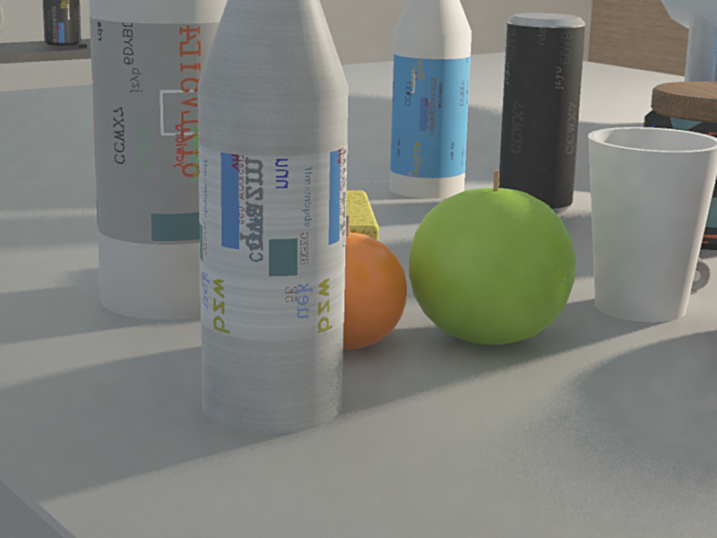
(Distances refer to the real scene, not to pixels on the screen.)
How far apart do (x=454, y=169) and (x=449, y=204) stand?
0.32m

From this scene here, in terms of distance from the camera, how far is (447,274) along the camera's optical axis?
1.964 ft

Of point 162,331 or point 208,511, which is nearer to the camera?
point 208,511

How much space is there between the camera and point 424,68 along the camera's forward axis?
2.971 ft

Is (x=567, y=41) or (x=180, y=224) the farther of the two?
(x=567, y=41)

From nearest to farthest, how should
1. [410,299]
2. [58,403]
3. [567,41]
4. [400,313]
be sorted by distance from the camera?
1. [58,403]
2. [400,313]
3. [410,299]
4. [567,41]

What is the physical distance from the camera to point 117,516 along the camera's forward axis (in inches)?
17.78

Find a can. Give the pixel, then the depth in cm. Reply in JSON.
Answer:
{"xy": [541, 106], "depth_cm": 86.6}

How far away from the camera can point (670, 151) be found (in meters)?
0.64

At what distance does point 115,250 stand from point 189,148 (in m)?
0.07

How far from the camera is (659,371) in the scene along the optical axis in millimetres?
602

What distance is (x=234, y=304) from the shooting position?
511 mm

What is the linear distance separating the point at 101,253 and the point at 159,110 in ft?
0.29

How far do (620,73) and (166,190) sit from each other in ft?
3.56

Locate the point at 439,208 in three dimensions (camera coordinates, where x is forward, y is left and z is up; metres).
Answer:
(0.619, -0.039, 0.029)

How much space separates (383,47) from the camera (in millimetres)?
4261

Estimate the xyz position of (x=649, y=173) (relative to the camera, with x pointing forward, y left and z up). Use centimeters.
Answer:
(64.1, -14.6, 4.8)

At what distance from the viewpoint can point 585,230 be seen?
2.793 feet
